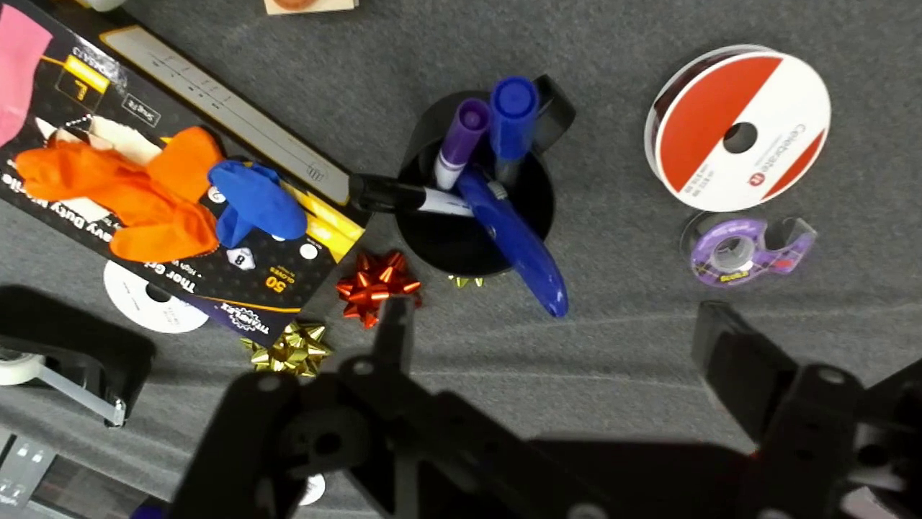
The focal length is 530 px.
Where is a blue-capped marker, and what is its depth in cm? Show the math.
Pixel: (514, 119)
Opposite edges: (490, 132), (534, 133)
Size in the image = sqrt((534 - 490)^2 + (133 - 132)^2) = 44 px
Real size ≈ 1.5 cm
Distance = focal length * real size / size in the image = 530 * 1.5 / 44 = 18.1 cm
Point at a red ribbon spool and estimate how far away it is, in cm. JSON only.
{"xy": [743, 134], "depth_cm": 32.4}
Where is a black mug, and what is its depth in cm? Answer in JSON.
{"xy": [461, 249], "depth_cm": 29.5}
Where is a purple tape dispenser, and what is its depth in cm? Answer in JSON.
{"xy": [743, 249], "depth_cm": 36.8}
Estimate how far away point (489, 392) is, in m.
0.477
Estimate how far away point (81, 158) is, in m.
0.277
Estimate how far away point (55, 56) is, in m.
0.284
